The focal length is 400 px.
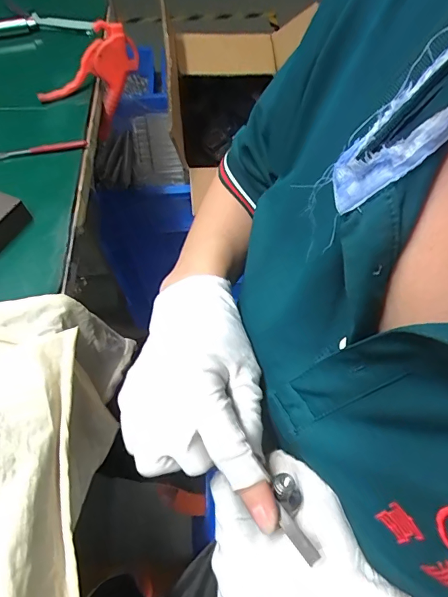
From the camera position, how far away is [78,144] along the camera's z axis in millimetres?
435

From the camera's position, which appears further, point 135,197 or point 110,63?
point 135,197

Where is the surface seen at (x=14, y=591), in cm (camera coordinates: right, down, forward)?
(-12.1, 17.0, 23.4)

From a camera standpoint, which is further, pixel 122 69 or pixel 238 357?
pixel 122 69

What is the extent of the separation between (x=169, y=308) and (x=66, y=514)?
0.167 m

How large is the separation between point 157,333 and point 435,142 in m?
0.188

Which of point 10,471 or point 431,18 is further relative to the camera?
point 10,471

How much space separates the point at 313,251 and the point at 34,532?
0.803 ft

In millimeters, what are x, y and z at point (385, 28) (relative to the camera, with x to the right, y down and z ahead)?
(77, -129, 194)

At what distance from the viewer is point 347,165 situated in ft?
0.588

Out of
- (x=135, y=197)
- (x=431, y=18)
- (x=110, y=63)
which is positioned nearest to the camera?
(x=431, y=18)

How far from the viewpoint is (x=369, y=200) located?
0.591ft

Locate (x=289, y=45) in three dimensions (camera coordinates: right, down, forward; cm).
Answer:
(13.5, -52.0, 83.2)

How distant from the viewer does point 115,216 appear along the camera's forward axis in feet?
2.295

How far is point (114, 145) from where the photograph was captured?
80.7 cm

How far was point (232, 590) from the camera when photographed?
20.5 cm

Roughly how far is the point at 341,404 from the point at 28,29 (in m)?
0.706

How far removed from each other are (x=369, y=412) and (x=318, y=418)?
30mm

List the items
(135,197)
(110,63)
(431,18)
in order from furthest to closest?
(135,197) > (110,63) > (431,18)

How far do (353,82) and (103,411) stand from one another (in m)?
0.318

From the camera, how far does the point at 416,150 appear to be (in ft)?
0.552

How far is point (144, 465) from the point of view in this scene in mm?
220

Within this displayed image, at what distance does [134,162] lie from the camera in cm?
81.5
